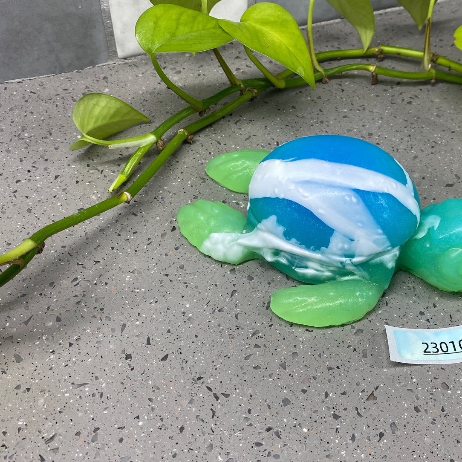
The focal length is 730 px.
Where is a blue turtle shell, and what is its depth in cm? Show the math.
Pixel: (332, 209)
Edge pixels: (248, 193), (417, 225)
Span in pixels = √((417 − 248)² + (225 − 193)²) = 172 px
Physical span ≈ 6.2 cm
Depth = focal length × physical span ÷ span in pixels = 730 × 6.2 ÷ 172 = 26.3 cm
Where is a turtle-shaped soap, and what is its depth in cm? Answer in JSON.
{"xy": [340, 226], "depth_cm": 26.0}
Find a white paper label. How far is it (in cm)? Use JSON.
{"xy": [446, 342], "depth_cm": 26.7}
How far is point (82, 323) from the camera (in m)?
0.27
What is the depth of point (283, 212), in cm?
26.6
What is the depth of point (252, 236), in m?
0.28
